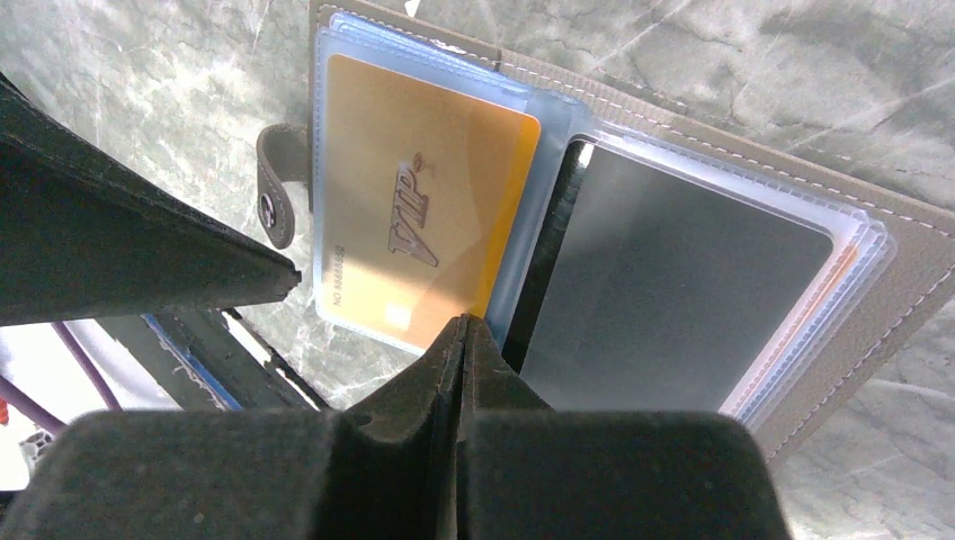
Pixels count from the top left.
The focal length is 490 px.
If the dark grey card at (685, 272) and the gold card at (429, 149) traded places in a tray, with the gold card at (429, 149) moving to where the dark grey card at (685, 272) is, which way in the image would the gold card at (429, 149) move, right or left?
right

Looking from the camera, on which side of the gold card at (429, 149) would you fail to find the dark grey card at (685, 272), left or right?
left

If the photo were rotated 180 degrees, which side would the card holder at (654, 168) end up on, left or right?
left

